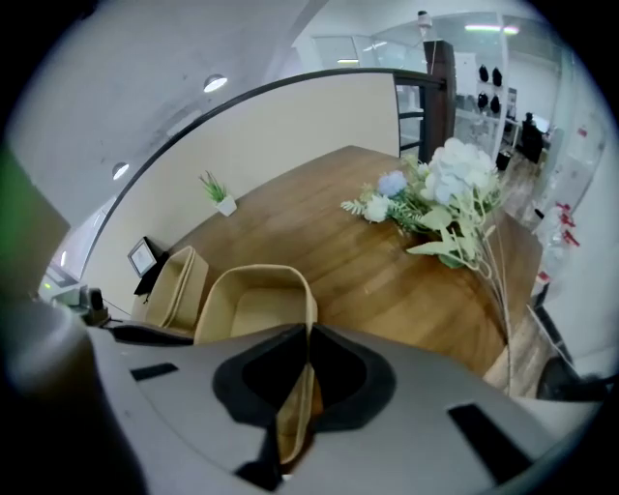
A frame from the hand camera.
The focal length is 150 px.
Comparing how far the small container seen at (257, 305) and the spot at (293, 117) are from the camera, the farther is the spot at (293, 117).
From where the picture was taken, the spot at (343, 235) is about two hundred four millimetres away.
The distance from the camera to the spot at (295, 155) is four hundred sixteen millimetres.
